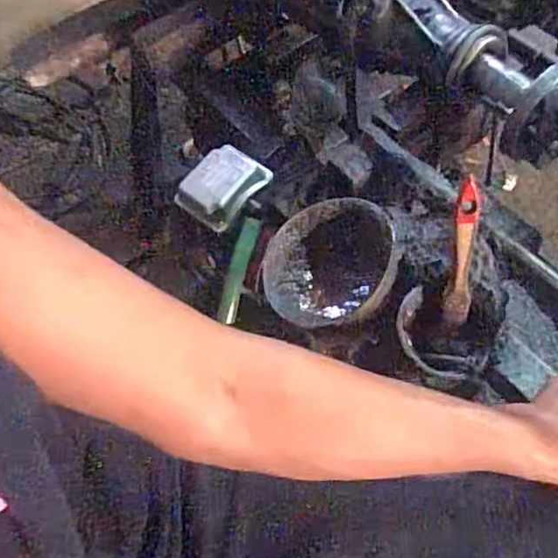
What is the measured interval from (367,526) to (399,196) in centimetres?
28.9

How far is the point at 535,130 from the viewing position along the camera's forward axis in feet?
1.646

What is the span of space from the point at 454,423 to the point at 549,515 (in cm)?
16.8

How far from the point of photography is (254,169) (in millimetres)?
623

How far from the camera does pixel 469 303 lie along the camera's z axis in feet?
1.627

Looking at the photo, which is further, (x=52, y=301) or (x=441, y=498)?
(x=441, y=498)

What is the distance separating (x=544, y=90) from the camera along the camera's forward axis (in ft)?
1.541

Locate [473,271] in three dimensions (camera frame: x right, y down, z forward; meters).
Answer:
(0.168, -0.007, 0.490)

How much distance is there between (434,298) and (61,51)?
0.606 metres

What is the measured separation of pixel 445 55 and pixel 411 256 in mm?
199

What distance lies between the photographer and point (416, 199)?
0.537 m

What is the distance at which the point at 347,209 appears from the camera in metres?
0.548

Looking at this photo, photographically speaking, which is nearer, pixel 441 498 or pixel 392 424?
pixel 392 424

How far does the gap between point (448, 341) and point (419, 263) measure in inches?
2.87

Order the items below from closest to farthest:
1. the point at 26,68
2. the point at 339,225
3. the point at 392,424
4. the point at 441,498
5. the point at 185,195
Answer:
the point at 392,424
the point at 441,498
the point at 339,225
the point at 185,195
the point at 26,68

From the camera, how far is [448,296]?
501 mm

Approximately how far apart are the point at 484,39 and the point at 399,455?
0.378 m

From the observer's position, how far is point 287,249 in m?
0.562

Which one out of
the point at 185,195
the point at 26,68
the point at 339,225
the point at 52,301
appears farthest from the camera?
the point at 26,68

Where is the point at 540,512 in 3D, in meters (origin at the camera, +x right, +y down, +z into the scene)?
(0.214, 0.191, 0.466)

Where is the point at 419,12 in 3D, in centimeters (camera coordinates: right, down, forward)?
(13.6, -25.6, 54.7)

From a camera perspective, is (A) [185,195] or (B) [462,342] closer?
(B) [462,342]

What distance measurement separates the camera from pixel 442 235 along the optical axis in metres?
0.520
